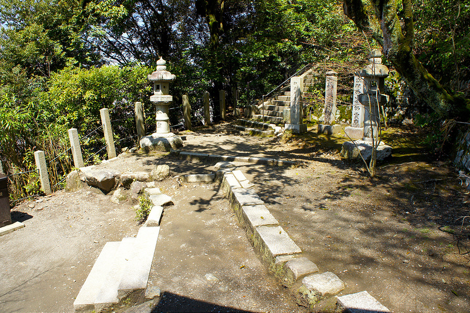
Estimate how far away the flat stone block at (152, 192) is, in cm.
600.0
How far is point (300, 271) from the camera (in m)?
3.027
